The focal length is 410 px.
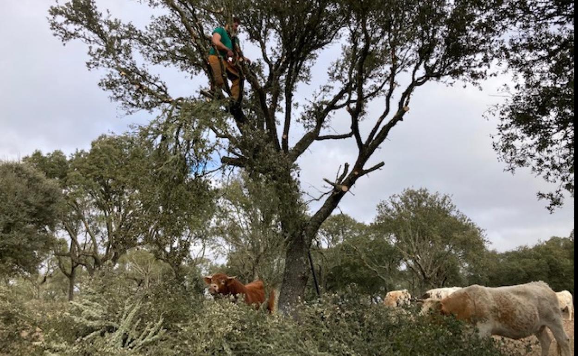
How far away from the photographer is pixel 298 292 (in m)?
9.31

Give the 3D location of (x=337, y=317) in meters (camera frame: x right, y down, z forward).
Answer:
(0.76, 2.17, 6.33)

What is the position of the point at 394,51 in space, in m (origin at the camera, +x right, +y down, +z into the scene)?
(2.76, -3.32, 10.65)

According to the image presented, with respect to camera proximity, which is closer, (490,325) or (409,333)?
(409,333)

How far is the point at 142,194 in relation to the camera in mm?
7750

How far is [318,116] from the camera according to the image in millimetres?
12062

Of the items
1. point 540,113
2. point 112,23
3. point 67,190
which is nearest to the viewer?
point 540,113

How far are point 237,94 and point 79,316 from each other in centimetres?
558

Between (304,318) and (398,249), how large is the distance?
26078 mm

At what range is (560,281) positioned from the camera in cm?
3688

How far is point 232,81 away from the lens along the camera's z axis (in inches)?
378

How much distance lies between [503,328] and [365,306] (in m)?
2.94

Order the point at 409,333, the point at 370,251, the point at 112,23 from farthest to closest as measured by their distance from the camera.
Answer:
1. the point at 370,251
2. the point at 112,23
3. the point at 409,333

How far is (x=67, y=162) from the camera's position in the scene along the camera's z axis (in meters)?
24.8

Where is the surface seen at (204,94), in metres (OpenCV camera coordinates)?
(-1.88, -1.87, 9.09)

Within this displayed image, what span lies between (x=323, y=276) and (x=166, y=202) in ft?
97.2

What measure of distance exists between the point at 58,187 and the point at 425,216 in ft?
81.9

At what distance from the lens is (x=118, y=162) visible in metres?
8.33

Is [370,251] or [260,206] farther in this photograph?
[370,251]

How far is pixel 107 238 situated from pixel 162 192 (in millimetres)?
19119

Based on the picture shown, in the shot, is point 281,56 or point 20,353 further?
point 281,56

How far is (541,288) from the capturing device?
861cm

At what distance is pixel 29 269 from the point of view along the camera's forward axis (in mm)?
19266
